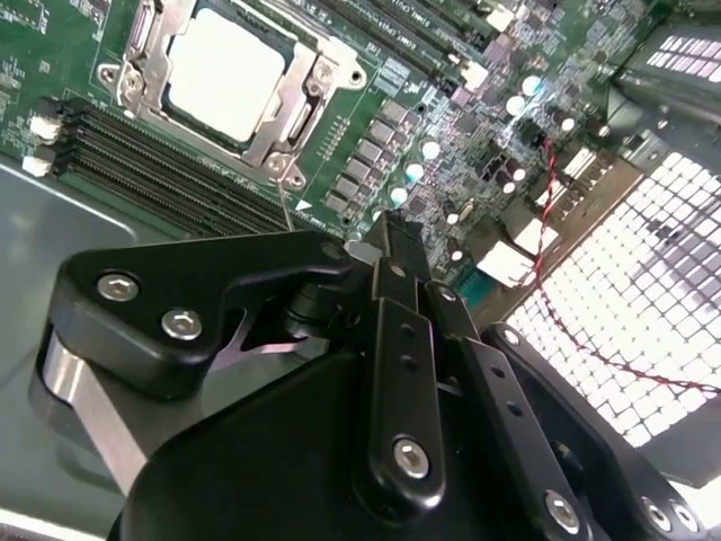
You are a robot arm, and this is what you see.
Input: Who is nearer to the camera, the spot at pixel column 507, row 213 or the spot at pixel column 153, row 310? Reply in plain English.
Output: Going with the spot at pixel column 153, row 310.
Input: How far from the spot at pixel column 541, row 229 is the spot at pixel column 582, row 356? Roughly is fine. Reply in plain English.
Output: About 0.06 m apart.
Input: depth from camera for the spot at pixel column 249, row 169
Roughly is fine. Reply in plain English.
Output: Depth: 0.21 m.
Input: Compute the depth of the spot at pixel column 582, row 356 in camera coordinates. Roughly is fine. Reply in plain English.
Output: Close to 0.16 m.
